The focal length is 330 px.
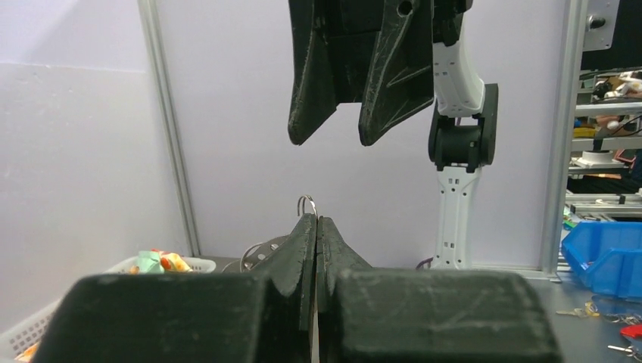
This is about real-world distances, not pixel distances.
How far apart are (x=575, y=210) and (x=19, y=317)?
5.085ft

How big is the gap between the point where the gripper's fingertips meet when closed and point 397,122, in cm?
9.4

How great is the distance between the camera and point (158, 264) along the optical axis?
0.733m

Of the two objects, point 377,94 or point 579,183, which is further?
point 579,183

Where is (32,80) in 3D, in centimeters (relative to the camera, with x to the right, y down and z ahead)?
(-56.6, -20.3, 63.6)

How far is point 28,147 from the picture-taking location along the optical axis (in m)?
0.629

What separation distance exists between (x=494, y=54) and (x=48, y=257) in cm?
104.6

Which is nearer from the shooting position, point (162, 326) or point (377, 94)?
point (162, 326)

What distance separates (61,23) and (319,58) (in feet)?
2.508

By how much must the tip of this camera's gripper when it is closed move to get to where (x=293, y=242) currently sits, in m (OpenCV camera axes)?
(-0.007, 0.002, -0.041)

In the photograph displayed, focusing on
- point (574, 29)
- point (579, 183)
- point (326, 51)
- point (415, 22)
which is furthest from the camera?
point (579, 183)

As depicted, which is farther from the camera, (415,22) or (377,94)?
(415,22)

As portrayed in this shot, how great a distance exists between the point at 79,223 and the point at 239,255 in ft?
1.471

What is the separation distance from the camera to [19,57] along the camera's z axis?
2.017ft

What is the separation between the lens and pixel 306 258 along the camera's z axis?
94 millimetres

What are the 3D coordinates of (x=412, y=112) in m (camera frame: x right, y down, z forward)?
(0.060, -0.047, 0.215)

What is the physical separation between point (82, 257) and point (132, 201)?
0.183 metres

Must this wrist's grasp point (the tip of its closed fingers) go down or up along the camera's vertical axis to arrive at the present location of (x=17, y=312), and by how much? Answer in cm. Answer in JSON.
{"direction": "down", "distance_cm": 22.6}

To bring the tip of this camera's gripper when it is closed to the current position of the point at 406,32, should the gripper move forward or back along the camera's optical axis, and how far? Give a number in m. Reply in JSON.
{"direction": "forward", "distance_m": 0.053}

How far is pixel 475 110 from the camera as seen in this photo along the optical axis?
1.583ft

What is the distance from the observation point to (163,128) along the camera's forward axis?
3.183 feet

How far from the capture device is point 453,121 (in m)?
0.513

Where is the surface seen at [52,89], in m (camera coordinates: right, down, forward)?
(-0.556, -0.195, 0.671)

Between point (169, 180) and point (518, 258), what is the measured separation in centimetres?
99.9

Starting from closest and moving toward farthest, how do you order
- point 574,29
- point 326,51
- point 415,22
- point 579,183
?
point 415,22, point 326,51, point 574,29, point 579,183

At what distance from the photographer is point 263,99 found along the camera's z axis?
0.894 meters

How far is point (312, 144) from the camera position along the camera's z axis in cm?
88.9
